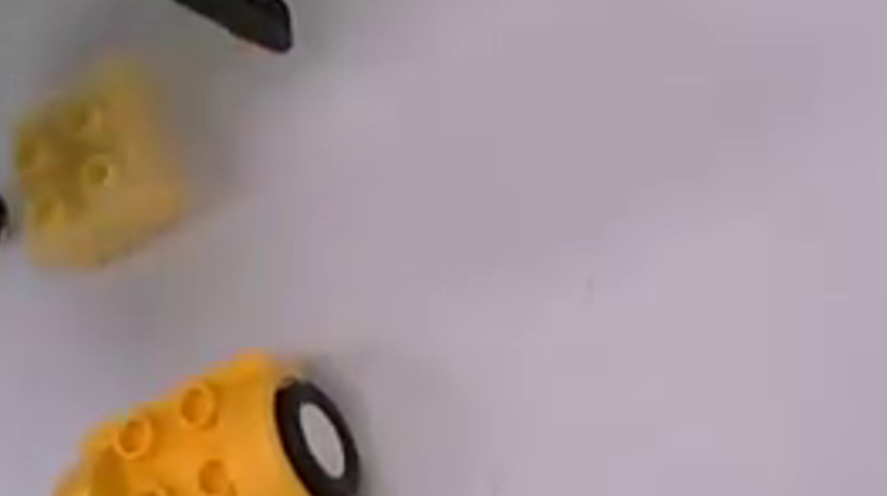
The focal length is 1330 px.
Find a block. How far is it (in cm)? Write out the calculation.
Location: (102, 187)
Opposite edges: (64, 96), (121, 255)
Size in pixels = sqrt((121 - 64)**2 + (255 - 96)**2) = 169 px
Real size ~ 4.2 cm
Depth = focal length * real size / size in pixels = 1330 * 4.2 / 169 = 33.1 cm
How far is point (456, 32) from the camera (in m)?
0.315
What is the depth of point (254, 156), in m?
0.326
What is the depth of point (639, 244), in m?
0.280
